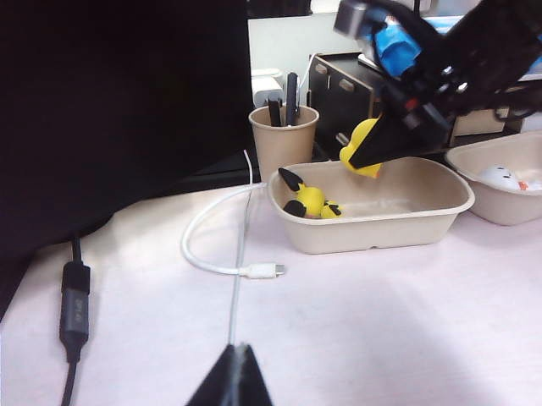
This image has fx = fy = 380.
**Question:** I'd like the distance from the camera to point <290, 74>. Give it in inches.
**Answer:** Somewhere near 16.9 in.

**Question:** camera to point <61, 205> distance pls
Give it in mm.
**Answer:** Somewhere near 300 mm.

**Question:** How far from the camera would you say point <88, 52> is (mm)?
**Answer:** Roughly 273 mm.

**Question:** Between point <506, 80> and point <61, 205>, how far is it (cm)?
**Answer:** My estimate is 34.0 cm.

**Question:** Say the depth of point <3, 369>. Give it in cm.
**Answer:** About 25.8 cm from the camera.

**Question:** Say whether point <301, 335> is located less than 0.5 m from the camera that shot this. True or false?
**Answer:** True

